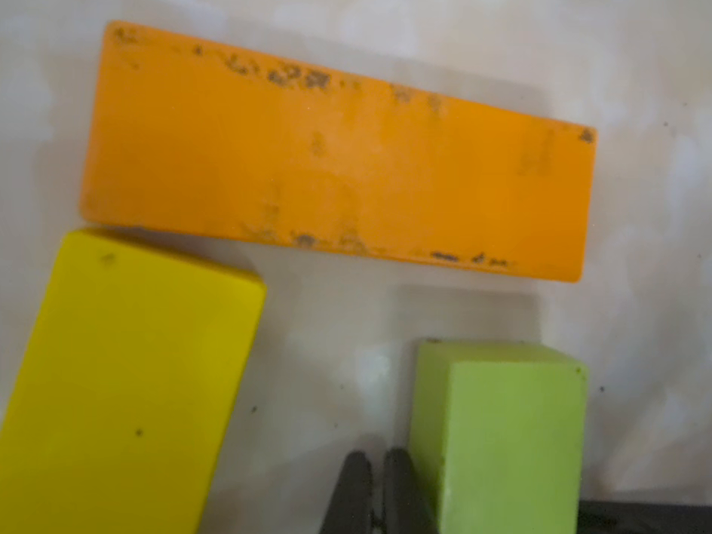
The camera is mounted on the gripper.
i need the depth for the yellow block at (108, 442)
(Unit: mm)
About 78 millimeters from the camera.
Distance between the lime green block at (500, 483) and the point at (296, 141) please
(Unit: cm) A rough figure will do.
Close to 6 centimeters.
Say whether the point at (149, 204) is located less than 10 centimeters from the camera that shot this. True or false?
True
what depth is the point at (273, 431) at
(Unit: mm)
Close to 99 millimeters.
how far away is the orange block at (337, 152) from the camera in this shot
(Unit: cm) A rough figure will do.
Its depth is about 8 centimeters.
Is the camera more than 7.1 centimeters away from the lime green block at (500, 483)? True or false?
True
